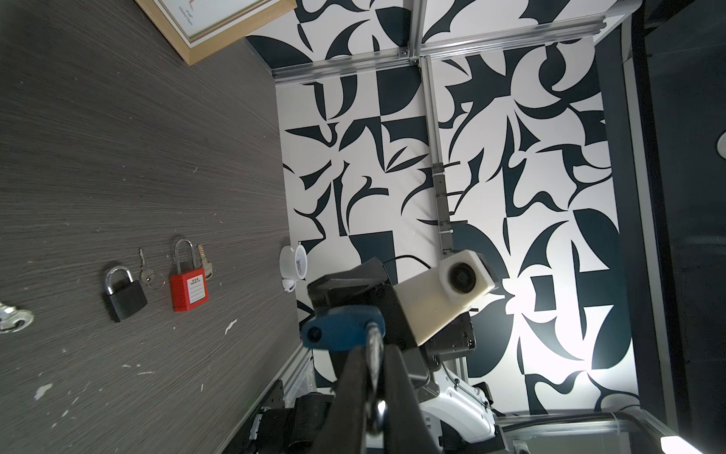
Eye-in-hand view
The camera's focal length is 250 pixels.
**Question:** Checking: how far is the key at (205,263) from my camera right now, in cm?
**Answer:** The camera is 38.9 centimetres from the key at (205,263).

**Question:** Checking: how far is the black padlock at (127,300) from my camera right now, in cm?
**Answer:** The camera is 26.5 centimetres from the black padlock at (127,300).

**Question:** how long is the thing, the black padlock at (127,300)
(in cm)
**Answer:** 5.2 centimetres or so.

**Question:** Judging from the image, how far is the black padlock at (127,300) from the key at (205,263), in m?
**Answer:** Best guess: 0.125 metres.

